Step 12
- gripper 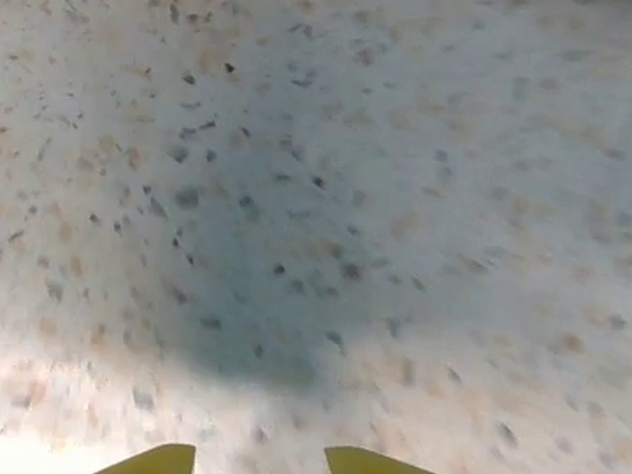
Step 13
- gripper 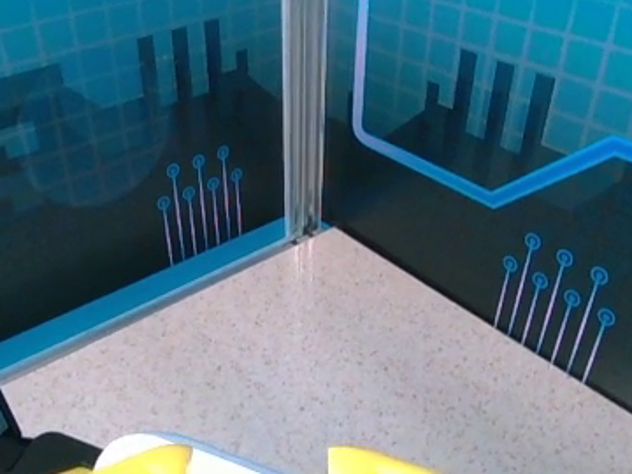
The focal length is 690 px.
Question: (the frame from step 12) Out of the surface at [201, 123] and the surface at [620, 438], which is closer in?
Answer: The surface at [201, 123]

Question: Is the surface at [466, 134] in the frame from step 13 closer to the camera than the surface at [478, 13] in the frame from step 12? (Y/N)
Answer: N

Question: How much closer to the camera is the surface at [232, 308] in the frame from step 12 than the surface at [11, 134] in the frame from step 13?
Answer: 55.9 cm

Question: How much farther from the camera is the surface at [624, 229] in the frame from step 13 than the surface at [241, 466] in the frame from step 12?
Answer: 52.8 cm

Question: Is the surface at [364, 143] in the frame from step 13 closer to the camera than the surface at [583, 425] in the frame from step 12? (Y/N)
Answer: N

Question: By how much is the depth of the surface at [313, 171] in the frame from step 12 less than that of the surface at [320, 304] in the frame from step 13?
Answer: 71.7 cm

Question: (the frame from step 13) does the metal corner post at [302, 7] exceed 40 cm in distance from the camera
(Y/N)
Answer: Y

